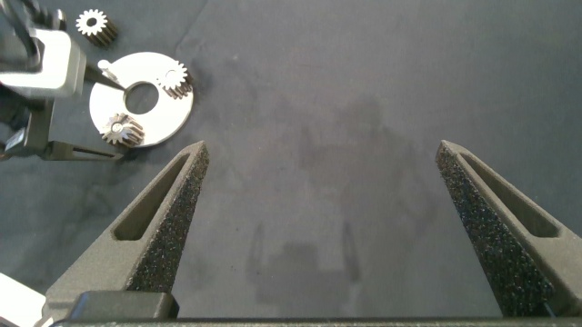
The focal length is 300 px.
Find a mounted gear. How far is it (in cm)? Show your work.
Position in the image: (175, 82)
Edges: (168, 71), (188, 92)
Apparent size = √((188 - 168)² + (92 - 71)²) = 29 px
Real size ≈ 3.8 cm
Distance = focal length · real size / apparent size = 300 · 3.8 / 29 = 39.3 cm
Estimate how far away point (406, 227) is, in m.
0.364
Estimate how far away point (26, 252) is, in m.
0.361
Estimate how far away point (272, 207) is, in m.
0.371
